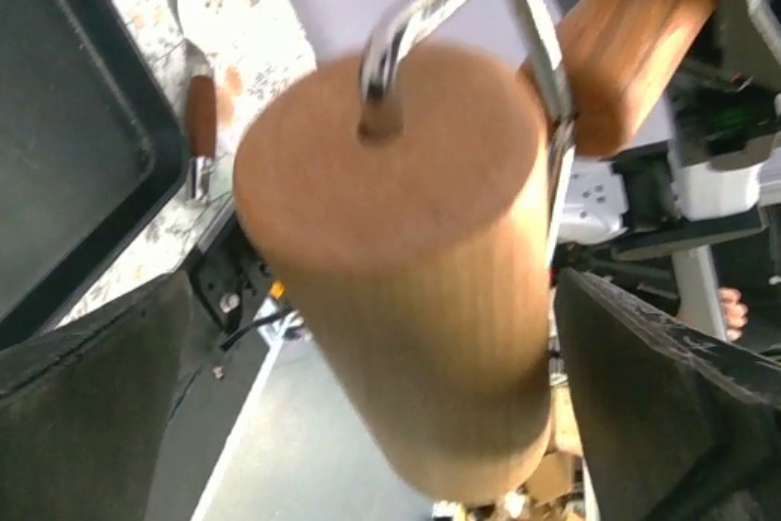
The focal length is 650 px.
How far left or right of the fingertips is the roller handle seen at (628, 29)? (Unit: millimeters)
Right: 56 mm.

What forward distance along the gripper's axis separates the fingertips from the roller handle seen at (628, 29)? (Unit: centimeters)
~4.1 cm.

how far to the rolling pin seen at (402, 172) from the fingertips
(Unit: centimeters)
~7.7 cm.

